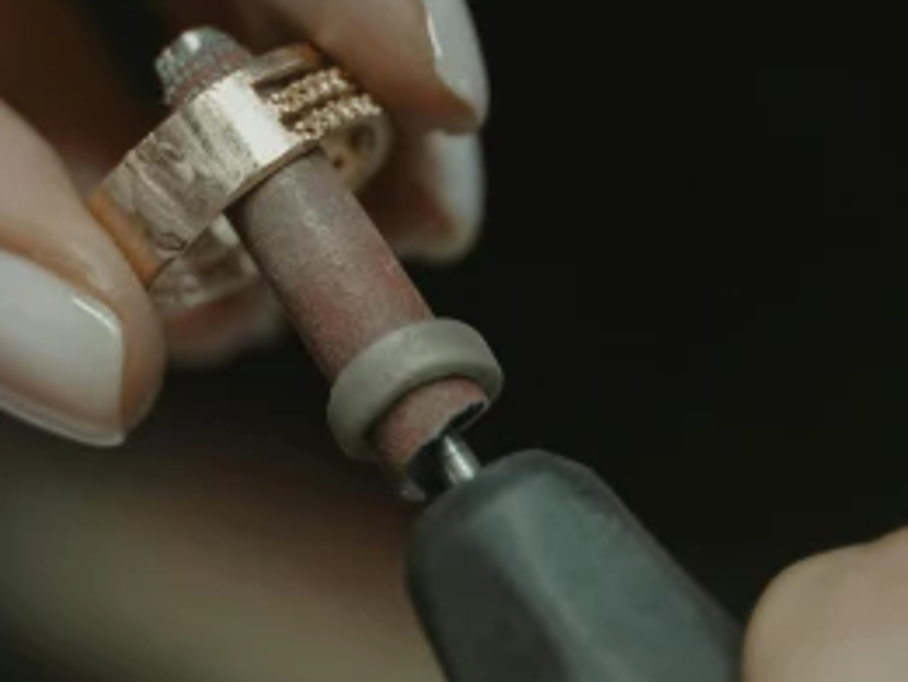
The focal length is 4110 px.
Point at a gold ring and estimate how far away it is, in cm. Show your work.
Location: (231, 165)
Edges: (123, 255), (346, 74)
Span in the image = sqrt((346 - 123)**2 + (255 - 74)**2) = 287 px
Actual span ~ 1.8 cm
Depth = focal length * actual span / span in the image = 4110 * 1.8 / 287 = 25.8 cm
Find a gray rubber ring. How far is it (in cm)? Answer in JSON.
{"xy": [405, 374], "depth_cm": 23.3}
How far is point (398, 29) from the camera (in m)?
0.270
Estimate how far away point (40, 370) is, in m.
0.259
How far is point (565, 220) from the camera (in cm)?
34.6
